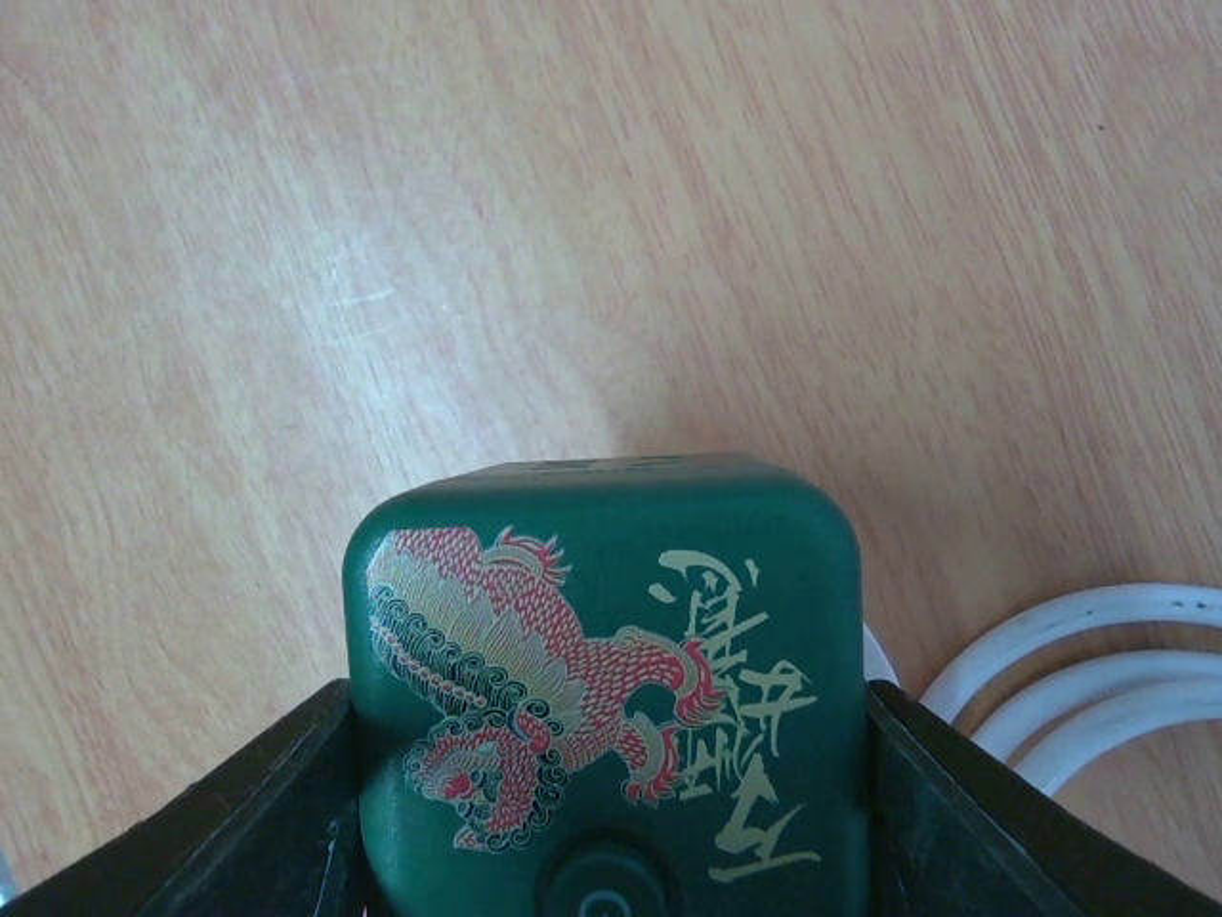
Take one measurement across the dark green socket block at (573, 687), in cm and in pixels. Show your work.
Physical span ≈ 5.5 cm
Edge pixels: (351, 691), (863, 684)
Span in pixels = sqrt((863 - 351)^2 + (691 - 684)^2) = 512 px
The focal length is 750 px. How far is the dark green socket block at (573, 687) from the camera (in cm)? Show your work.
Distance = focal length * physical span / span in pixels = 750 * 5.5 / 512 = 8.1 cm
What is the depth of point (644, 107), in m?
0.158
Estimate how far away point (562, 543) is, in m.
0.078
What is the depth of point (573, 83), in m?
0.160
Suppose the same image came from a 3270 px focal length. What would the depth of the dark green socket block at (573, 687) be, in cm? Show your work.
Distance = focal length * physical span / span in pixels = 3270 * 5.5 / 512 = 35.1 cm
